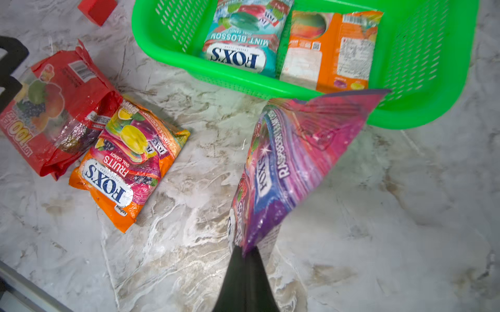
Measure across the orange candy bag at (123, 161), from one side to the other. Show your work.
Actual size ≈ 11.8 cm
Edge pixels: (96, 143), (157, 183)
Size in pixels = √((157 − 96)² + (183 − 143)²) = 73 px
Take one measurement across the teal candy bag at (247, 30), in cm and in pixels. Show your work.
Actual size ≈ 11.2 cm
Edge pixels: (212, 22), (279, 38)
Size in pixels = √((279 − 212)² + (38 − 22)²) = 69 px
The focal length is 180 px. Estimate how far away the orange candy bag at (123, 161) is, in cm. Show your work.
Distance = focal length × actual size ÷ size in pixels = 180 × 11.8 ÷ 73 = 29.1 cm
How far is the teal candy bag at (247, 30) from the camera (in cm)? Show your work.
Distance = focal length × actual size ÷ size in pixels = 180 × 11.2 ÷ 69 = 29.2 cm
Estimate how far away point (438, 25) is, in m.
0.201
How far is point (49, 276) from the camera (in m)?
0.269
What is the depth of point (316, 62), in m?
0.259
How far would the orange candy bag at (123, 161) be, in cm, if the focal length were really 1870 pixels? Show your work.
Distance = focal length × actual size ÷ size in pixels = 1870 × 11.8 ÷ 73 = 302.3 cm
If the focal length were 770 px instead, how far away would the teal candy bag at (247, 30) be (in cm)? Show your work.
Distance = focal length × actual size ÷ size in pixels = 770 × 11.2 ÷ 69 = 125.0 cm
